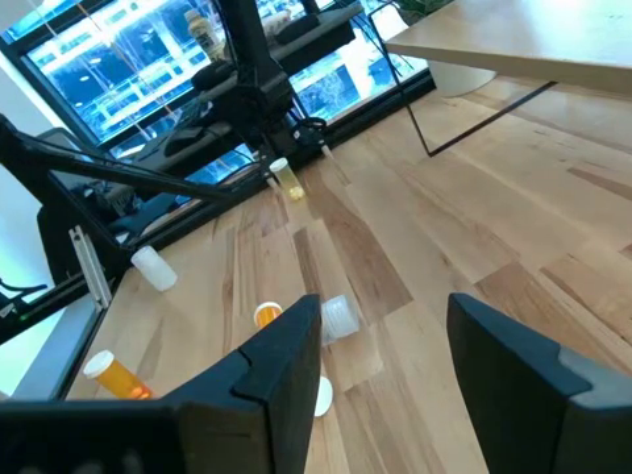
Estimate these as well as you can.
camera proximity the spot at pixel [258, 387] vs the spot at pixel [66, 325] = spot at pixel [258, 387]
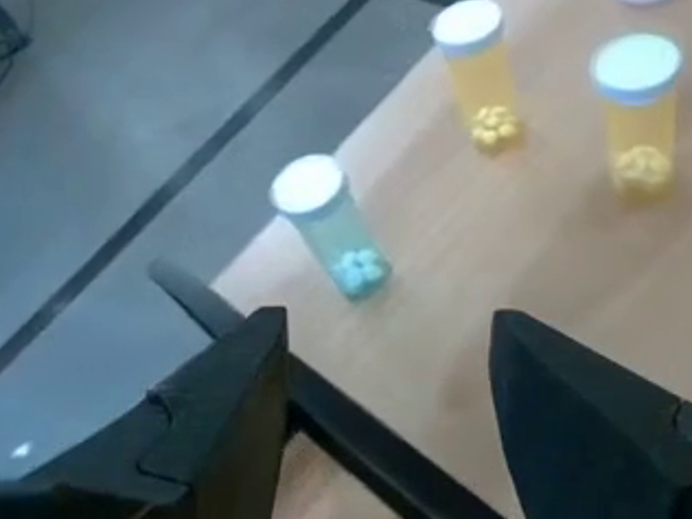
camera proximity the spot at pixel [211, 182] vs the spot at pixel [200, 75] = spot at pixel [211, 182]
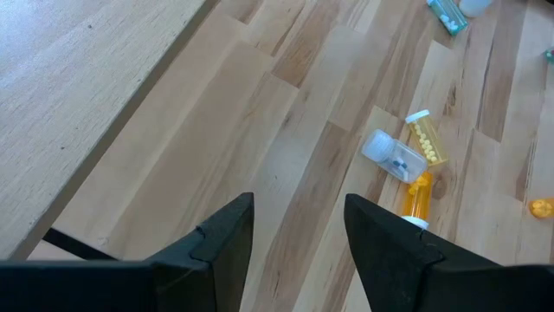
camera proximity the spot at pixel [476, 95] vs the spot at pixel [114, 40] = spot at pixel [114, 40]
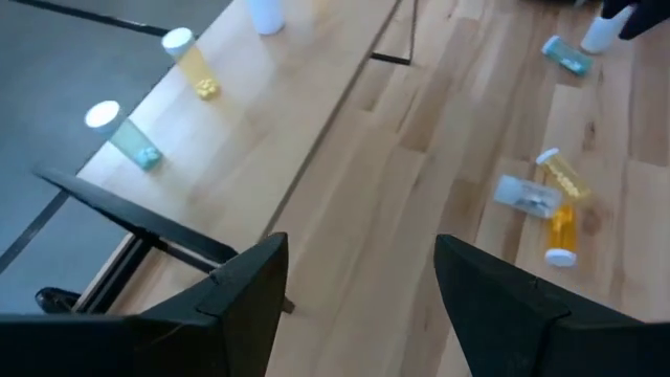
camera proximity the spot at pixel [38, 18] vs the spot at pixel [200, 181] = spot at pixel [200, 181]
